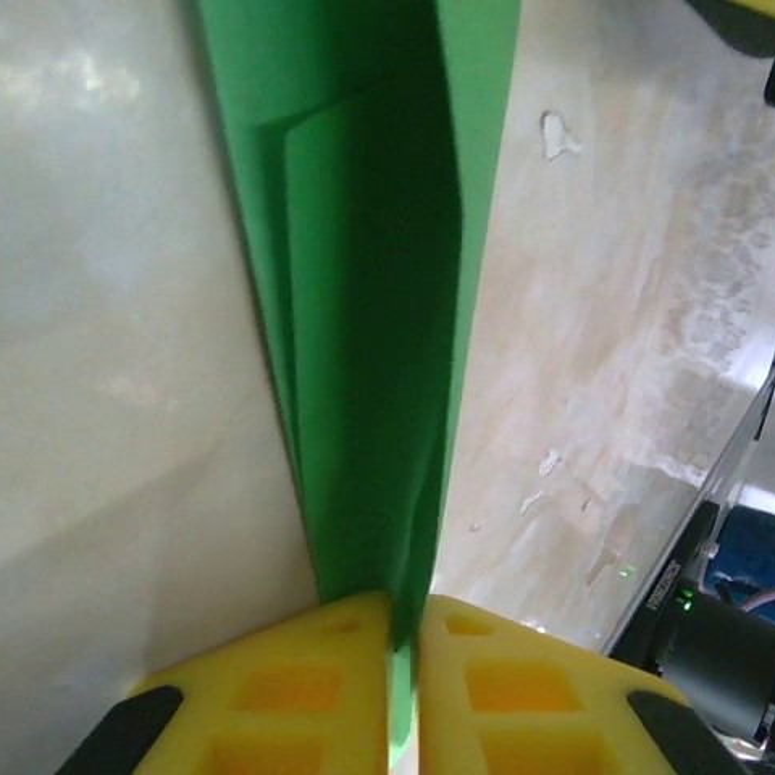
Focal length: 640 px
fingertips—the green paper located at (362, 105) distance (millimetres)?
Answer:
70 mm.
